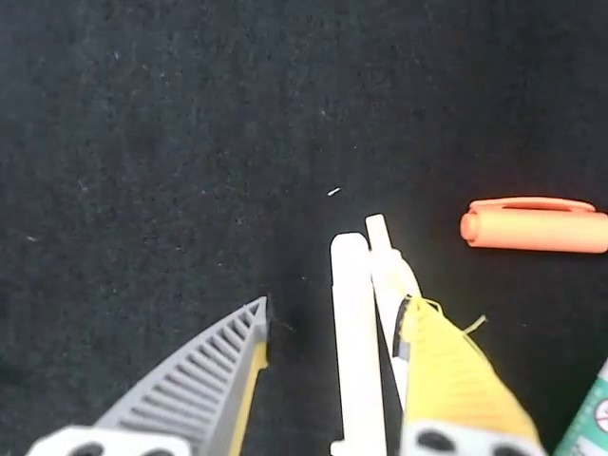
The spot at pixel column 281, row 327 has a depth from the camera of 15.6 cm.
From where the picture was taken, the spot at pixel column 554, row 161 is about 14.8 cm away.
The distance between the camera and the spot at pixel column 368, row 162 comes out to 15.1 cm.
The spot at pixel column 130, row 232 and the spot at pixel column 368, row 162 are 8.8 cm apart.
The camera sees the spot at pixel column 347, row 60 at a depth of 15.0 cm.
